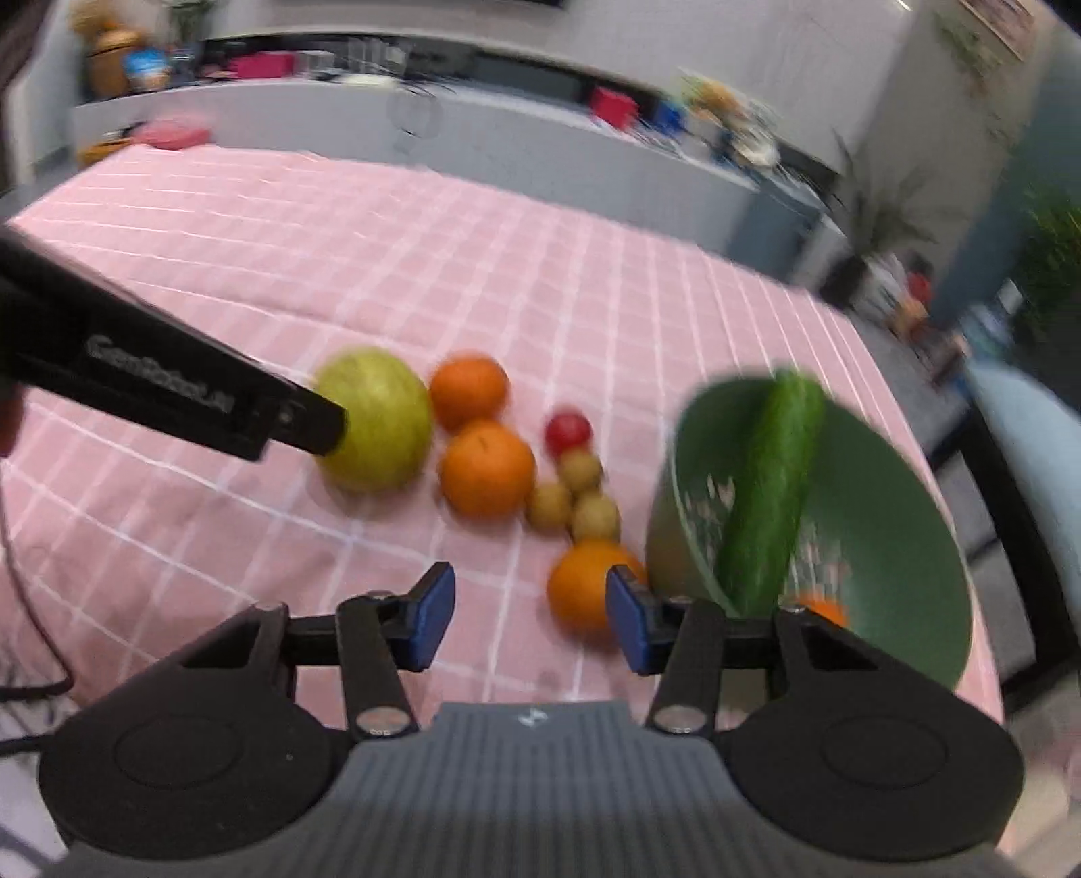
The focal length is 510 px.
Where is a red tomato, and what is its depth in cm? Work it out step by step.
Position in the image: (568, 431)
Opposite edges: (544, 439), (588, 421)
Size in pixels = √((588 - 544)² + (439 - 421)²) = 48 px
Actual size ≈ 2.6 cm
Depth = focal length · actual size / size in pixels = 510 · 2.6 / 48 = 27.6 cm
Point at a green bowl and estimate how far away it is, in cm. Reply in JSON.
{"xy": [906, 586], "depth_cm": 22.8}
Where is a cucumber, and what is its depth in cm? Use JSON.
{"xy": [775, 477], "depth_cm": 22.2}
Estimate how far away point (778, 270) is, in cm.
141.2
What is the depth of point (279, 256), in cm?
35.6
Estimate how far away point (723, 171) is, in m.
1.447
